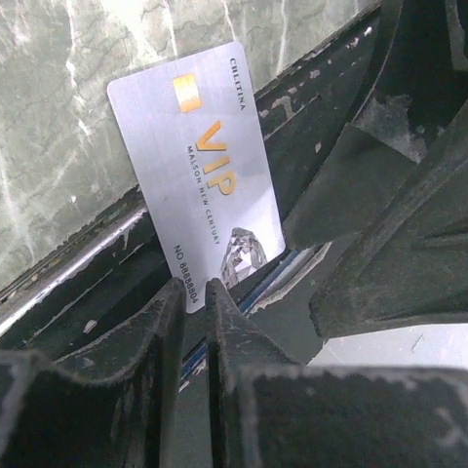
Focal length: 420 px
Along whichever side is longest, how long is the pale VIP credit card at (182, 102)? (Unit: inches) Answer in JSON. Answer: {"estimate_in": 3.3}
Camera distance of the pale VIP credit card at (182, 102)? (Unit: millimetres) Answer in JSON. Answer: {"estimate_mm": 140}
